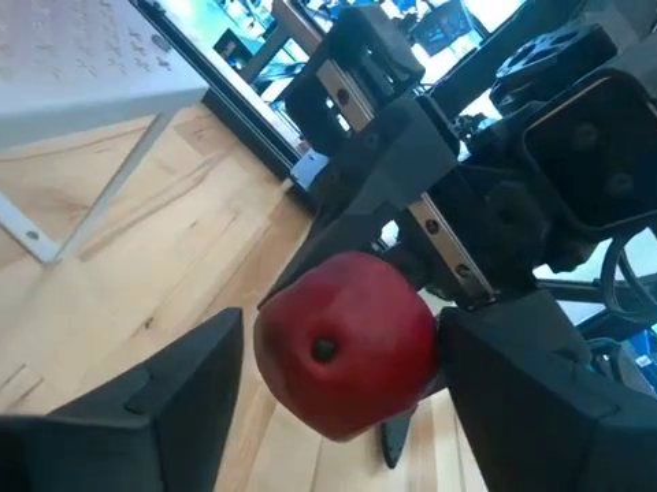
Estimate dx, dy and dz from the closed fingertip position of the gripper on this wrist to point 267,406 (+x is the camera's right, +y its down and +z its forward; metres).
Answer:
(-0.046, 0.088, 0.187)

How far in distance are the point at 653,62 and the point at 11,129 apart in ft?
0.564

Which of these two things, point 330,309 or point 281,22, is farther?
point 281,22

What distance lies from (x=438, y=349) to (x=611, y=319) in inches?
22.22

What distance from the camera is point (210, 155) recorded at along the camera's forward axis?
461 millimetres

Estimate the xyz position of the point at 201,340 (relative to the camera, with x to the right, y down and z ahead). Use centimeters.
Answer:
(-2.4, 1.8, 8.2)

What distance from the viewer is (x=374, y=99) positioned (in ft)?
0.555

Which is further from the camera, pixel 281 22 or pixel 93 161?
pixel 281 22

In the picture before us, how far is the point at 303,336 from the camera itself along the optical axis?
0.322 ft

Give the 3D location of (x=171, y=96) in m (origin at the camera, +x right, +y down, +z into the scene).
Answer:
(-0.062, -0.059, 0.172)

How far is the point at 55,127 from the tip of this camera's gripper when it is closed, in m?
0.096

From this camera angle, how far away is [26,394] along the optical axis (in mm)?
191

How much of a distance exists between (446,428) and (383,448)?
0.137 meters

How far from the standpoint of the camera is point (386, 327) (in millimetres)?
99

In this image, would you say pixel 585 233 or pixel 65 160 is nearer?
pixel 585 233

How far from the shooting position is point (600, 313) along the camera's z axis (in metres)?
0.573

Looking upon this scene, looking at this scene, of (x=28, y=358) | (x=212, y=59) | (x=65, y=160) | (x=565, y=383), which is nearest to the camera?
(x=565, y=383)

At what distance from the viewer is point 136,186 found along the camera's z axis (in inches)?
13.32

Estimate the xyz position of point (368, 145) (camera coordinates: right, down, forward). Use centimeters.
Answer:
(1.4, -3.4, 15.3)

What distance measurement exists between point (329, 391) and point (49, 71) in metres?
0.115

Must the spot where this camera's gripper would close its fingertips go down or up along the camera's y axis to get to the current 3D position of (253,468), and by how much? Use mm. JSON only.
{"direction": "down", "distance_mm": 111}

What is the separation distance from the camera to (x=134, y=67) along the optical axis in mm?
157

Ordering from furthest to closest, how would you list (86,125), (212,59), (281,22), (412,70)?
(281,22) > (212,59) > (412,70) > (86,125)

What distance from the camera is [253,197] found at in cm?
47.4

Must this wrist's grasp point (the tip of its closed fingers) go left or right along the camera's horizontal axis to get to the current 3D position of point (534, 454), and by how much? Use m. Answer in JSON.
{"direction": "right", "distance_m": 0.028}

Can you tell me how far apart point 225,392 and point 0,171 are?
0.832 feet

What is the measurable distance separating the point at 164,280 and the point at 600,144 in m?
0.257
